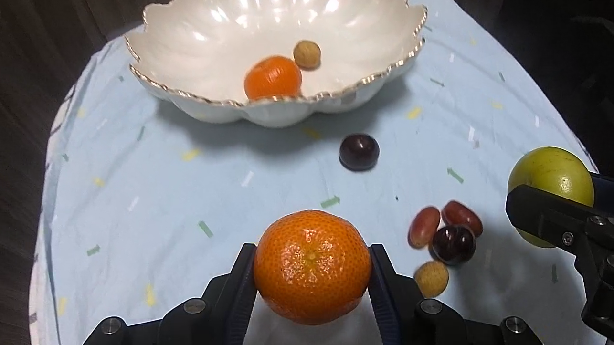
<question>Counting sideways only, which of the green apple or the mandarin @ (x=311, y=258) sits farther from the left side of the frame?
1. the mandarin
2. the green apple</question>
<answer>2</answer>
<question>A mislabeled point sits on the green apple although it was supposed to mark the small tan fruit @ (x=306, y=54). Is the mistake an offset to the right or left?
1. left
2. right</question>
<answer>2</answer>
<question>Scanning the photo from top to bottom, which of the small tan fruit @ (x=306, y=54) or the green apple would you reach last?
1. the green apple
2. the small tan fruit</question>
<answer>1</answer>
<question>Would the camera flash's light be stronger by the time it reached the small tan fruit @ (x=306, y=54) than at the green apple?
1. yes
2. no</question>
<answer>2</answer>
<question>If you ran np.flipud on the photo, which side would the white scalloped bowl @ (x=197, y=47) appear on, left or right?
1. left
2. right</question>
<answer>1</answer>
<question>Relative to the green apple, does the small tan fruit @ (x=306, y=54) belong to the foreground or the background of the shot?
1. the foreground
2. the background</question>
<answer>2</answer>
